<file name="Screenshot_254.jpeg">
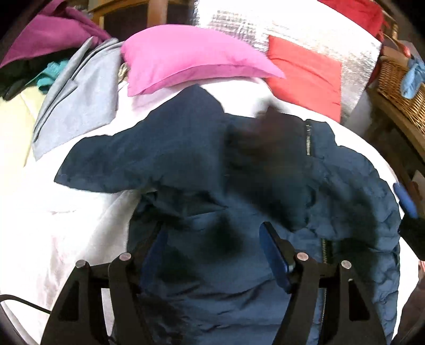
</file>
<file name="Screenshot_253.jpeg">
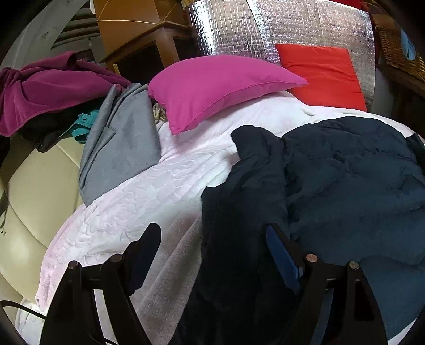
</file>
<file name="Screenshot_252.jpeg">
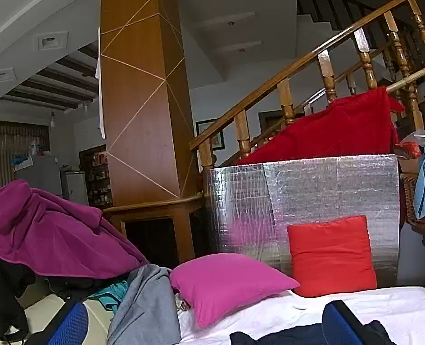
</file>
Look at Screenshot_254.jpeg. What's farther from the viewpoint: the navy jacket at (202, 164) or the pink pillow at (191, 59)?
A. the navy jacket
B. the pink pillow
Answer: B.
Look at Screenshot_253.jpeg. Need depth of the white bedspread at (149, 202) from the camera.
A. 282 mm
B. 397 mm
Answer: A.
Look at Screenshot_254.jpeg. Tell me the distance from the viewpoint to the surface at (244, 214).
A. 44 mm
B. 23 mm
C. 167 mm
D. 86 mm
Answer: C.
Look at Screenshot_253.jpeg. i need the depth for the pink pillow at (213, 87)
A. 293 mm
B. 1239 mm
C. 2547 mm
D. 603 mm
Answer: A.
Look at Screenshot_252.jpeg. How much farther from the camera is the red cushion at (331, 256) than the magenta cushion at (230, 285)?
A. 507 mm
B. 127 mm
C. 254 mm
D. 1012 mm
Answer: C.
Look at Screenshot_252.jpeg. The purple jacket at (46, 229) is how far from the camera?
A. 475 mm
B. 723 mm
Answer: B.
